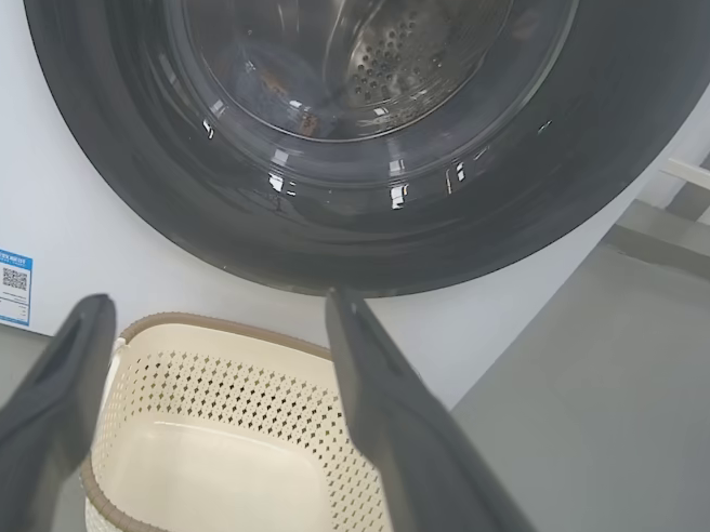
Measured from the camera, the farther of the surface at (314, 516) and the surface at (609, 454) is the surface at (609, 454).
In this image, the depth of the surface at (513, 65) is roughly 41.3 cm.
The surface at (630, 89) sits 38.8 cm from the camera.
The surface at (630, 507) is farther from the camera than the surface at (544, 64) by 36.6 cm.
The estimated depth of the surface at (606, 476) from the camera is 79.2 cm.
The straight-line distance between the surface at (609, 454) and the surface at (606, 476) is 4.6 cm.
